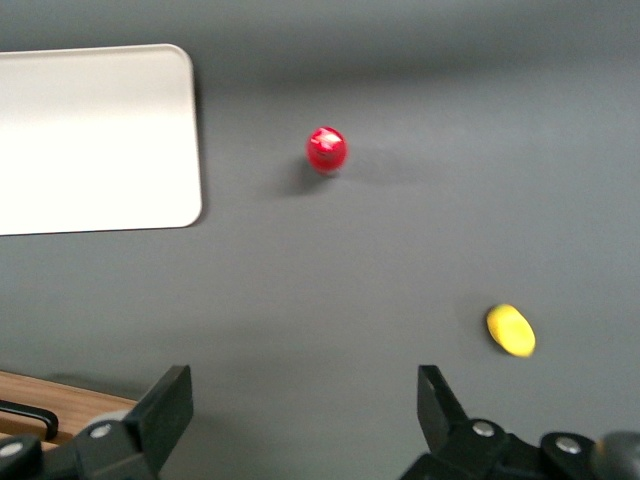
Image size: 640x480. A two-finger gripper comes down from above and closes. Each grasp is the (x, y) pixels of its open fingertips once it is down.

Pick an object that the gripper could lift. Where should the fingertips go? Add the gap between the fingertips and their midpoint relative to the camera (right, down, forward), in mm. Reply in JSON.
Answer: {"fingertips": [[485, 339], [527, 319]], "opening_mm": 74, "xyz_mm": [289, 142, 609]}

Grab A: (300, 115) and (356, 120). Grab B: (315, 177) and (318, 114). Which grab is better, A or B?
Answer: B

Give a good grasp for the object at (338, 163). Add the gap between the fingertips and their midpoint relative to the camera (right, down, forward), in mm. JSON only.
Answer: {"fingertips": [[298, 146], [353, 151]], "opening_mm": 64, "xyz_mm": [2, -106, 447]}

